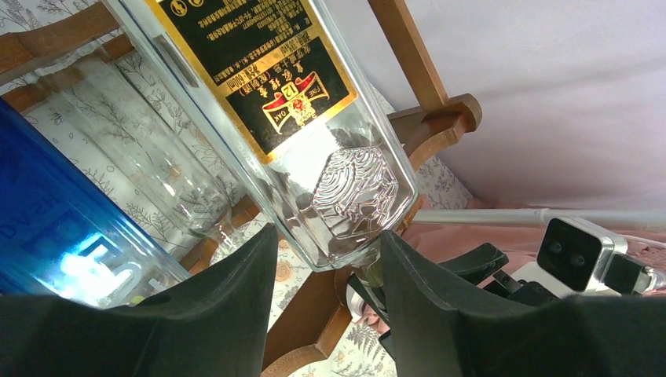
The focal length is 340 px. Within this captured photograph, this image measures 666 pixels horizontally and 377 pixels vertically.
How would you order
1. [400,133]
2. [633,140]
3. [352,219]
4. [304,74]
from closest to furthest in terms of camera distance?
[304,74], [352,219], [400,133], [633,140]

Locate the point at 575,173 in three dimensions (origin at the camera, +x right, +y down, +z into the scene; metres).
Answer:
(0.445, -0.035, 0.619)

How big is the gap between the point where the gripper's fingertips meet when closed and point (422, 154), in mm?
151

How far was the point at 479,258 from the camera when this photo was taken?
0.246 meters

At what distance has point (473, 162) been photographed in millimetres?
704

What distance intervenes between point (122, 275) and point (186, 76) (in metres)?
0.146

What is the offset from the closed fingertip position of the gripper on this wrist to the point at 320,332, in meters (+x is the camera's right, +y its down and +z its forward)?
(-0.006, 0.055, 0.028)

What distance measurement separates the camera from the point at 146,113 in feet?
1.183

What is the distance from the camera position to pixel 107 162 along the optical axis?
33.7 centimetres

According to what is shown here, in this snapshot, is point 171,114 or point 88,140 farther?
point 171,114

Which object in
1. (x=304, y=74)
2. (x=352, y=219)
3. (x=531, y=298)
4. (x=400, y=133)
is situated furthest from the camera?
(x=400, y=133)

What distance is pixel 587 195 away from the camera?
666mm

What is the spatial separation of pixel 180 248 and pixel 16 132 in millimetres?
243

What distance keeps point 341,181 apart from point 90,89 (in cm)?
32.1

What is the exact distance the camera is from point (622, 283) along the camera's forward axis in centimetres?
20.5

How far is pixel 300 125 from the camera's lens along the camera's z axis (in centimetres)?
12.5

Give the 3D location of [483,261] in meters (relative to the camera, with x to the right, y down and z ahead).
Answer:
(0.107, 0.050, 0.242)

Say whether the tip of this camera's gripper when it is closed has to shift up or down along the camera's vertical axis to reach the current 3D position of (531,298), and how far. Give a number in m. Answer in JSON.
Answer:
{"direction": "down", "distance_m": 0.051}

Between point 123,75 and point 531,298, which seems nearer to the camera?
point 531,298

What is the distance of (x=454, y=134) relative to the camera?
0.271 metres

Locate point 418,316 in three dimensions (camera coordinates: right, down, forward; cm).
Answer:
(2.0, 3.0, 8.0)

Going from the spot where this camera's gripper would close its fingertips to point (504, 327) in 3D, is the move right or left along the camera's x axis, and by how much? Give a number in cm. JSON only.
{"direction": "right", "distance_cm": 2.5}

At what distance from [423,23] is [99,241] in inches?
17.66

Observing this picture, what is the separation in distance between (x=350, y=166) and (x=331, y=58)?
42mm

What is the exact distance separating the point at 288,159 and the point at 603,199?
764 millimetres

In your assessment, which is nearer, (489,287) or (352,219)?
(352,219)

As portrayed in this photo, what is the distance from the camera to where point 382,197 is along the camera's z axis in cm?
14.7
